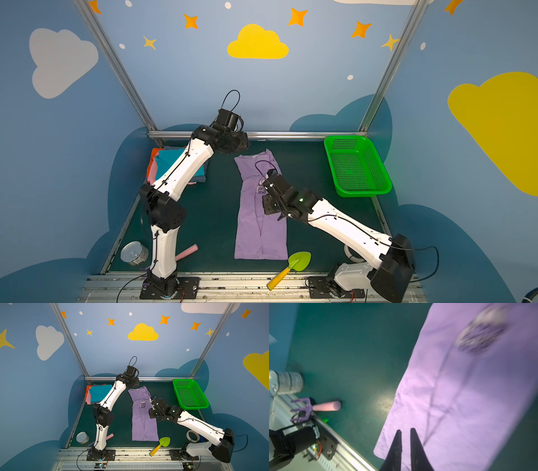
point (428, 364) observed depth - 210 mm
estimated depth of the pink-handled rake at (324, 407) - 289 mm
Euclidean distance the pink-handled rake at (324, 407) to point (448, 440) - 353 mm
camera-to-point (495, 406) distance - 177 mm
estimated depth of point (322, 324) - 315 mm
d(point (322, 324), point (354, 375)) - 209 mm
